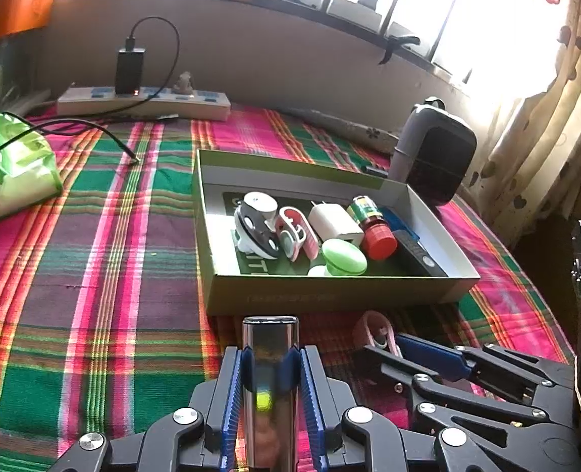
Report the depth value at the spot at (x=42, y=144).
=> 217 mm
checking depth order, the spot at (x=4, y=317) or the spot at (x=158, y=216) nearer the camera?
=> the spot at (x=4, y=317)
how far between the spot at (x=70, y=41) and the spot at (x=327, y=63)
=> 503 mm
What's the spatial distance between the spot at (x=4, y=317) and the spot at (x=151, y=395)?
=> 104 mm
